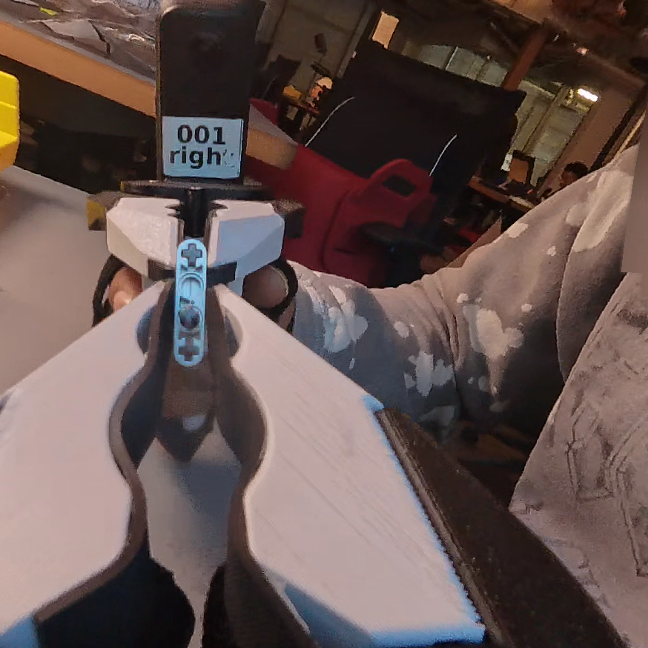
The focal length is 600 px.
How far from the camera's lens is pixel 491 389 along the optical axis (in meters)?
0.431

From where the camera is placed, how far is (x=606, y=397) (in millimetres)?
326

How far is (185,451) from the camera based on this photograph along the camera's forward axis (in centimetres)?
32.9

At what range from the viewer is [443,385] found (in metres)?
0.450

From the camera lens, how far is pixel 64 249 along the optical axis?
49.8cm

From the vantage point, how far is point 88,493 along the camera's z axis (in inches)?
2.92

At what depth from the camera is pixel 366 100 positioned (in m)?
1.527

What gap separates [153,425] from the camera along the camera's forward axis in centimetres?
10.8

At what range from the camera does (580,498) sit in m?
0.319
